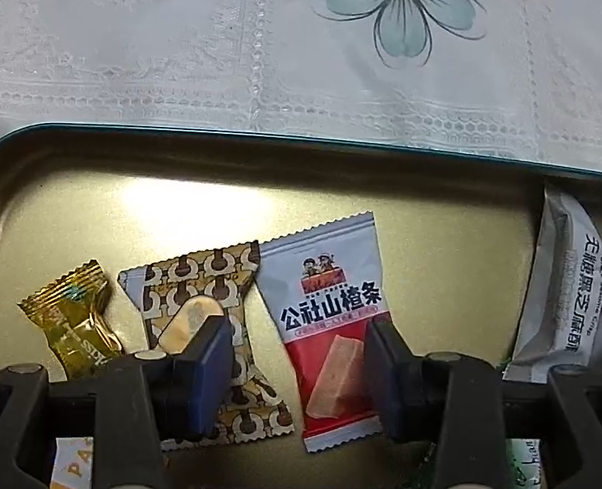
- What's the camera depth reading for point (20, 347)? Measure in cm. Round it.
- 20 cm
- Which object lies further away from the lens, point (429, 0) or point (35, 308)?
- point (429, 0)
- Answer this for the image: point (457, 32) closer to the camera than point (323, 312)?
- no
- What distance is point (42, 360) from the camera at? Measure in cm. Round it.
- 20 cm
- Give me the range from the camera to point (472, 117). Measure in cm. Round it.
- 24 cm
- Using depth, how far is point (323, 312) from point (429, 0)? Measure in cm. Round it.
- 15 cm
